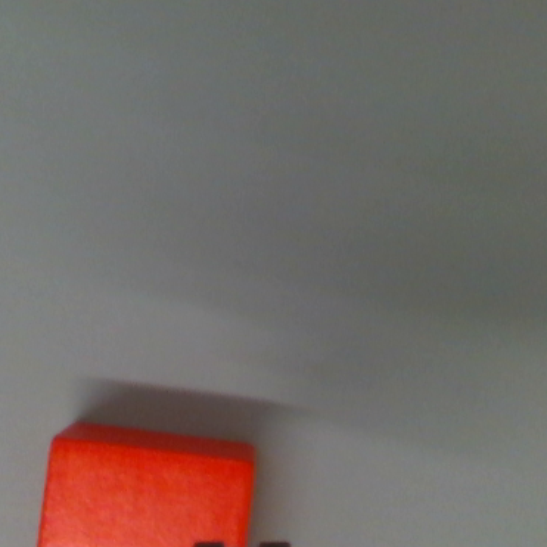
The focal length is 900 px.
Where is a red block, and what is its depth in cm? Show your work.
Pixel: (131, 494)
Opposite edges: (41, 515), (245, 540)
Apparent size = sqrt((245 - 41)^2 + (540 - 515)^2) = 206 px
True size ≈ 4.3 cm
Depth = focal length * true size / apparent size = 900 * 4.3 / 206 = 18.8 cm
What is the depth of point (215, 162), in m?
0.21
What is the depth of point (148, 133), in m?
0.21
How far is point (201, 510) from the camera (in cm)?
19.1
